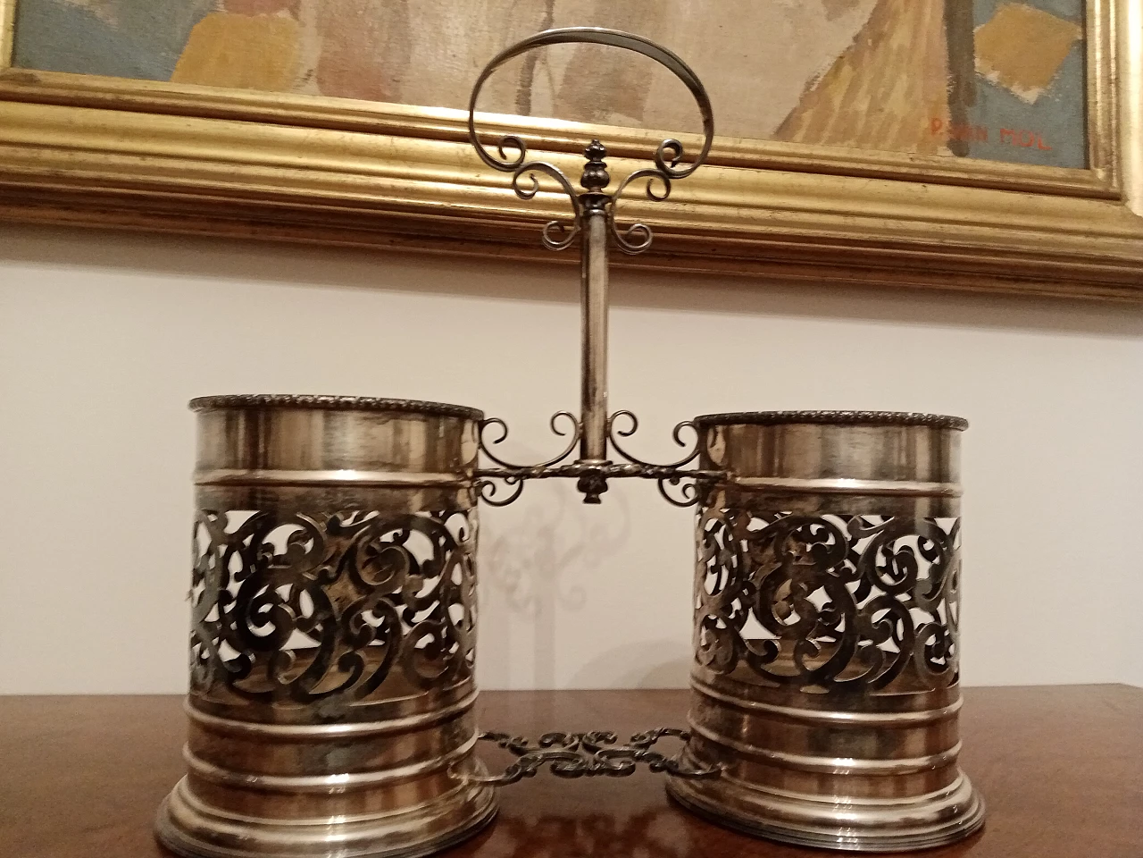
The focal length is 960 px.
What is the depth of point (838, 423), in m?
0.35
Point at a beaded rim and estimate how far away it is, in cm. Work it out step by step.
Location: (330, 405)
Edges: (191, 400), (484, 415)
Size in pixels = sqrt((484 - 191)^2 + (415 - 400)^2) = 293 px
Actual size ≈ 10.2 cm
Distance = focal length * actual size / size in pixels = 960 * 10.2 / 293 = 33.4 cm
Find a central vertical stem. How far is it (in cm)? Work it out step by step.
Location: (593, 338)
Edges: (593, 461), (596, 207)
Size in pixels = sqrt((596 - 593)^2 + (461 - 207)^2) = 254 px
Actual size ≈ 10.0 cm
Distance = focal length * actual size / size in pixels = 960 * 10.0 / 254 = 37.8 cm
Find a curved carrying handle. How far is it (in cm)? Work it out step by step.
Location: (613, 40)
Edges: (473, 88), (709, 102)
Size in pixels = sqrt((709 - 473)^2 + (102 - 88)^2) = 236 px
Actual size ≈ 9.3 cm
Distance = focal length * actual size / size in pixels = 960 * 9.3 / 236 = 37.8 cm
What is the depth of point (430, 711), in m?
0.35
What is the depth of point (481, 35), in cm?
52.3
